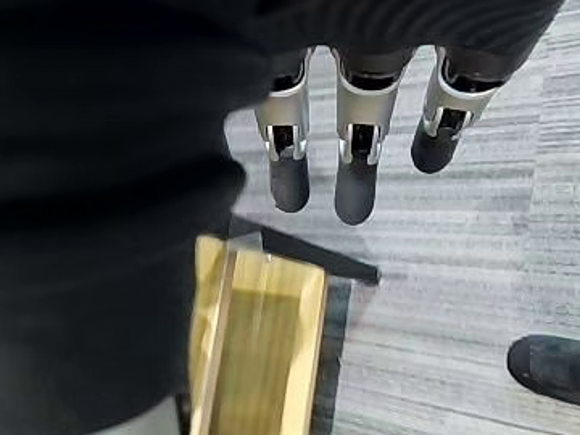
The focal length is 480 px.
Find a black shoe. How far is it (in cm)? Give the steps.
Location: (564, 369)
Opposite edges: (551, 397), (566, 339)
Span in pixels = sqrt((566 - 551)^2 + (397 - 339)^2) = 60 px
Actual span ≈ 6.2 cm
Distance = focal length * actual span / span in pixels = 480 * 6.2 / 60 = 49.6 cm
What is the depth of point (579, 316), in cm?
52.2
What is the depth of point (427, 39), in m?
0.078
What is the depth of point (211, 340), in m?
0.436
